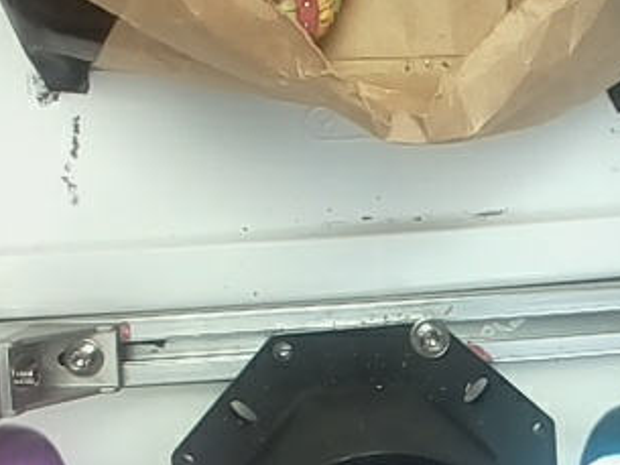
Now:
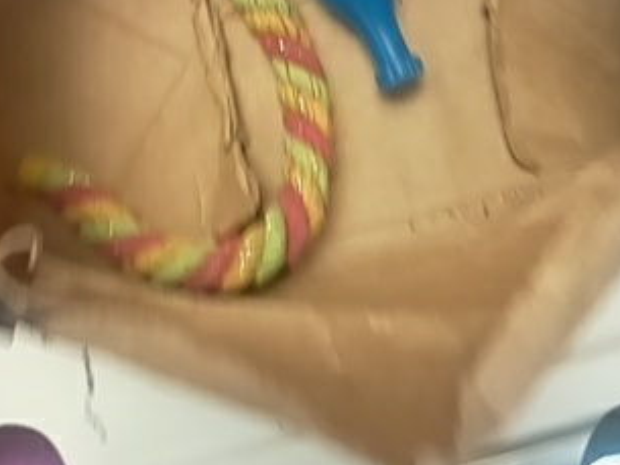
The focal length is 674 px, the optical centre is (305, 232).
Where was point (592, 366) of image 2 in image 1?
[544, 230]
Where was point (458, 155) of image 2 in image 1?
[462, 11]
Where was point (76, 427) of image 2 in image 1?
[51, 183]
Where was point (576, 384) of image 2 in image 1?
[526, 243]
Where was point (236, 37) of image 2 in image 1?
out of view
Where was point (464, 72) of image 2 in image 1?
out of view
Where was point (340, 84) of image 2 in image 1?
out of view
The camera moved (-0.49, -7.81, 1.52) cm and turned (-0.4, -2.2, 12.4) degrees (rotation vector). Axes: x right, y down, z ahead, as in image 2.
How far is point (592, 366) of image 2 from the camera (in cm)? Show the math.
In image 1: (544, 230)
Lens distortion: small
Without the rotation = (544, 230) rotated by (0.4, 2.2, -12.4) degrees = (567, 170)
Parallax in y = 170 - 366 = -196 px
Pixels from centre = 170 - 232 = -62 px
Depth = (focal length × move down - pixels from centre × move ahead) / parallax = (674 × (-7.81) - (-62) × 1.52) / (-196) = (-5263.94 - (-94.24)) / (-196) = -5169.7 / (-196) = 26.4 cm
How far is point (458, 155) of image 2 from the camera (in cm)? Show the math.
In image 1: (462, 11)
Lens distortion: small
Without the rotation = (462, 11) rotated by (0.4, 2.2, -12.4) degrees = (437, -28)
Parallax in y = -28 - 155 = -183 px
Pixels from centre = -28 - 232 = -260 px
Depth = (focal length × move down - pixels from centre × move ahead) / parallax = (674 × (-7.81) - (-260) × 1.52) / (-183) = (-5263.94 - (-395.2)) / (-183) = -4868.74 / (-183) = 26.6 cm
